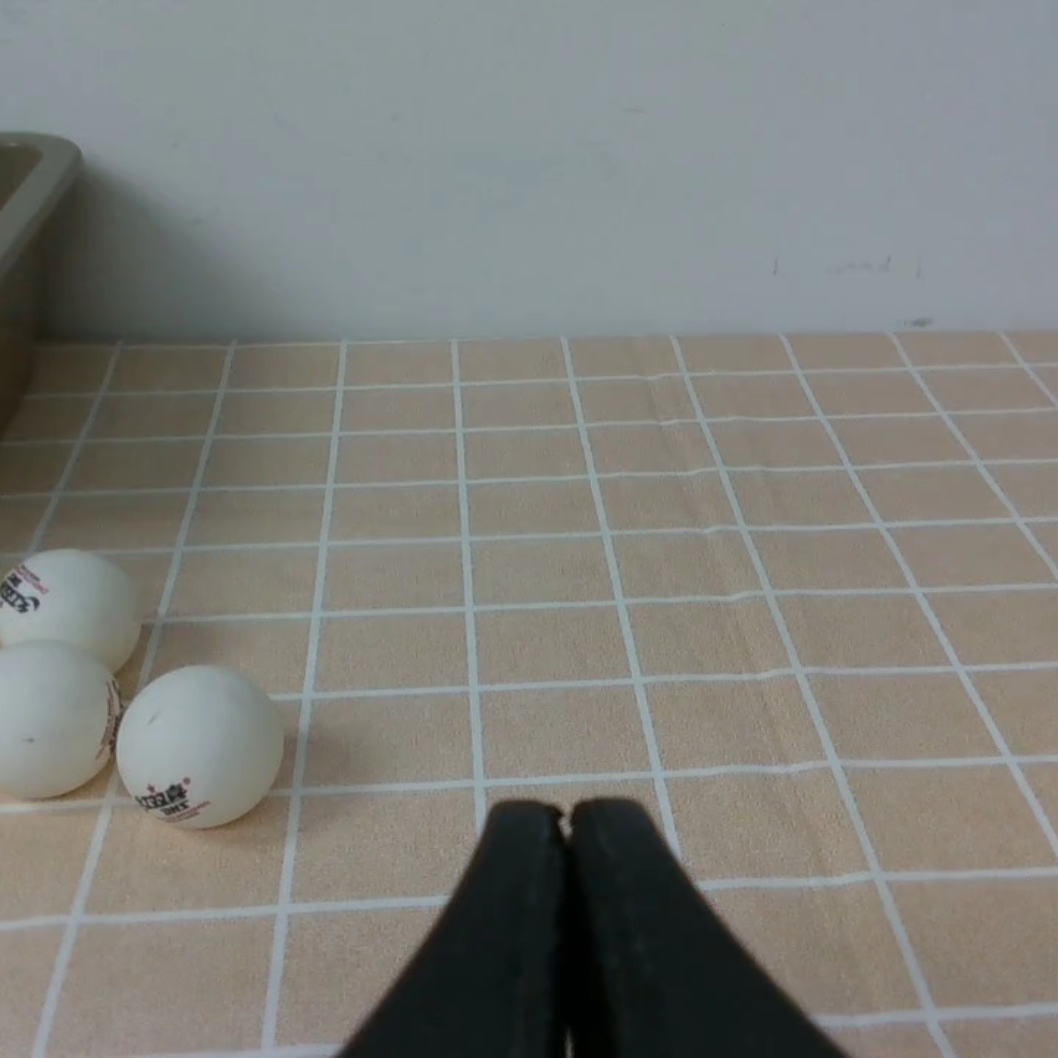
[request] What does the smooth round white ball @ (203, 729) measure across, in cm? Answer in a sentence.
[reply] In reality, the smooth round white ball @ (203, 729) is 3.9 cm wide.
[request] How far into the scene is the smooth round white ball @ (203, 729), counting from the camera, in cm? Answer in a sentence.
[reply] The distance between the lens and the smooth round white ball @ (203, 729) is 31.8 cm.
